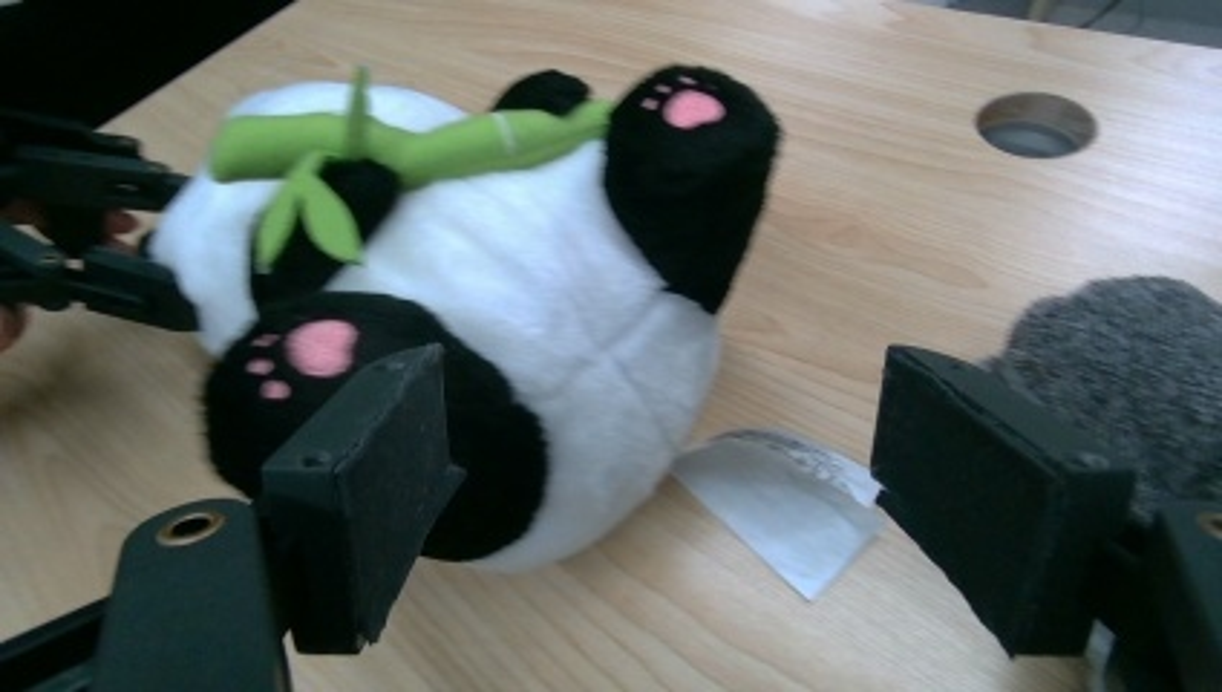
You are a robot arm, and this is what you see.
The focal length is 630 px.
Question: Turning the picture 90 degrees clockwise into portrait, which half would hold the green bamboo sprig, the top or bottom?
Answer: top

Question: Does a leftward nudge carry the green bamboo sprig toward the centre or away from the centre of the image?
Answer: away from the centre

